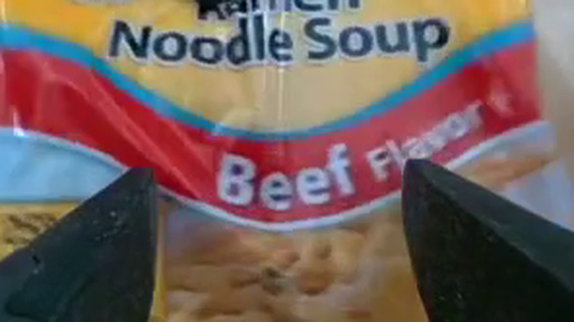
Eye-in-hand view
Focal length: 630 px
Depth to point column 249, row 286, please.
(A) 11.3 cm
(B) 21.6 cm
A
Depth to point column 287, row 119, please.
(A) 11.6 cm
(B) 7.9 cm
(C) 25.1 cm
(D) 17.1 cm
A
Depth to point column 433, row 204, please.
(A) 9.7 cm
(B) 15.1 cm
A
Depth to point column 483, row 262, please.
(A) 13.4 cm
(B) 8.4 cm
B
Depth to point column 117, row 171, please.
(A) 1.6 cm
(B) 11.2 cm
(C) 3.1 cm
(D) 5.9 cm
B
